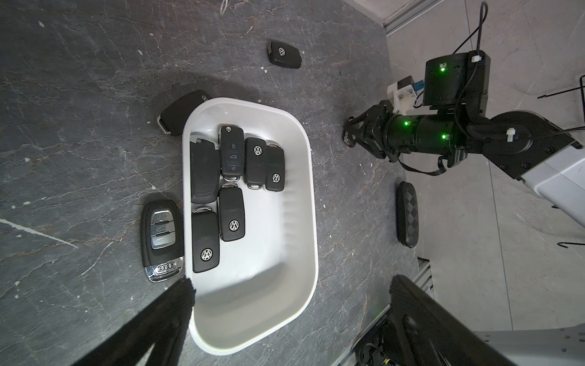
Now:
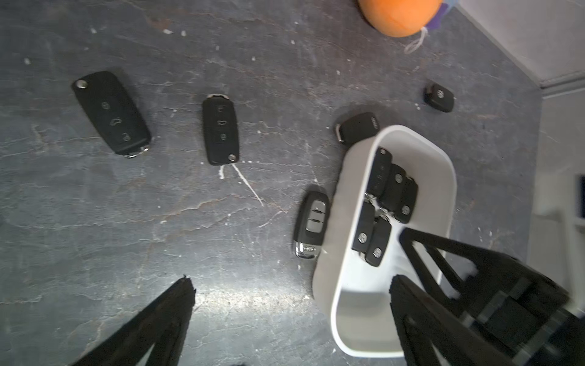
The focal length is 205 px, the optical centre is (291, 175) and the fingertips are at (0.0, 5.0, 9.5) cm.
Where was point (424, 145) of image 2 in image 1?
[262, 111]
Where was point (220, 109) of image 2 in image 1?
out of view
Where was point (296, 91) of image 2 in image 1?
[76, 90]
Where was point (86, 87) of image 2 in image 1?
out of view
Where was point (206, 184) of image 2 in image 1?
out of view
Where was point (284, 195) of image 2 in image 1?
[109, 222]
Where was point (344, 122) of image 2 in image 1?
[163, 111]
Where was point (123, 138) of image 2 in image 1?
out of view
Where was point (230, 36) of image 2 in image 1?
out of view
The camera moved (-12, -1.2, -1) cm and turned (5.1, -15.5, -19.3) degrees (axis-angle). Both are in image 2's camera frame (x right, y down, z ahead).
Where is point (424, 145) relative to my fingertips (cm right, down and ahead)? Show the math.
Same point in image 1: (262, 111)
Lens distortion: small
Corrected for the turn = (262, 111) rotated by (-5.1, 15.5, 19.3) degrees = (336, 133)
Disparity in x = 336 - 424 = -88 px
Pixels from centre = 336 - 291 = 45 px
Depth = (focal length * move right - pixels from centre * move ahead) / disparity = (205 * (-12) - 45 * (-1)) / (-88) = (-2460 - (-45)) / (-88) = -2415 / (-88) = 27.4 cm
Right of the camera ~ 17.8 cm
Down from the camera ~ -3.7 cm
Offset = (right, down, depth) - fingertips = (17.8, -3.7, 27.4) - (0.0, 5.0, 9.5) = (17.8, -8.7, 17.9) cm
Between the fingers? no
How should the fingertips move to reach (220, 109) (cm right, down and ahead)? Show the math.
Same point in image 1: out of view, so can't triangulate
Depth by eye ~ 21.0 cm
Right of the camera ~ -7.3 cm
Down from the camera ~ -6.3 cm
Offset = (right, down, depth) - fingertips = (-7.3, -6.3, 21.0) - (0.0, 5.0, 9.5) = (-7.3, -11.3, 11.5) cm
Between the fingers? no
